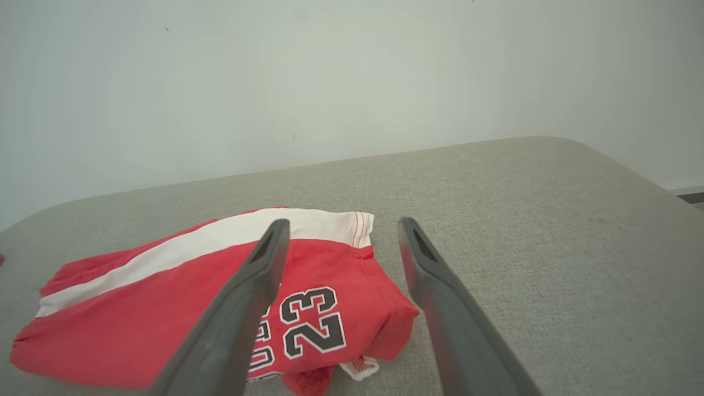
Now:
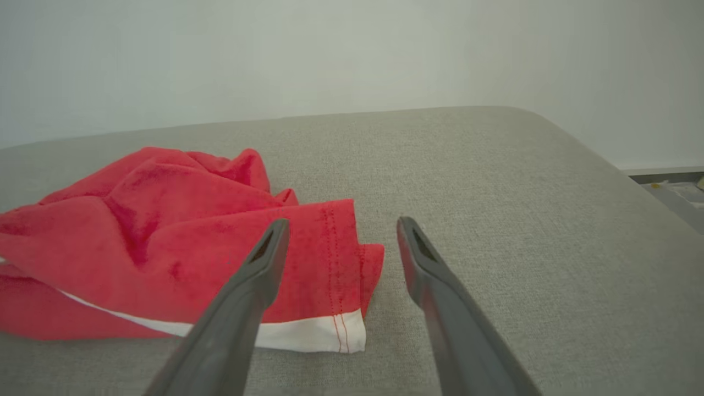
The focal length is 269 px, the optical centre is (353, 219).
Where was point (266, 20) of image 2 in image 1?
[297, 74]
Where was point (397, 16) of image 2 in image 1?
[422, 58]
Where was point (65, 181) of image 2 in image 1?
[117, 241]
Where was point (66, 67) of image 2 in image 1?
[118, 128]
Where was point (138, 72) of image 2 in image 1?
[182, 129]
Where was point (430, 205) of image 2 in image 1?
[481, 259]
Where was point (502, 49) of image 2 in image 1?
[532, 78]
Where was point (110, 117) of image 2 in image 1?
[157, 170]
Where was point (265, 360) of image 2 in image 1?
out of view
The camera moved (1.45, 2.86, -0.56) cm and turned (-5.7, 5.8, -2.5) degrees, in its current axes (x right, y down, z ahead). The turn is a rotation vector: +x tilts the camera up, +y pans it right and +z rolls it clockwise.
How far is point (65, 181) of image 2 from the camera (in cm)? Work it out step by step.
Same point in image 1: (117, 241)
Lens distortion: too large to triangulate
Depth ≈ 30.3 cm
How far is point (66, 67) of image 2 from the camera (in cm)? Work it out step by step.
Same point in image 1: (118, 128)
Lens distortion: too large to triangulate
Depth ≈ 52.3 cm
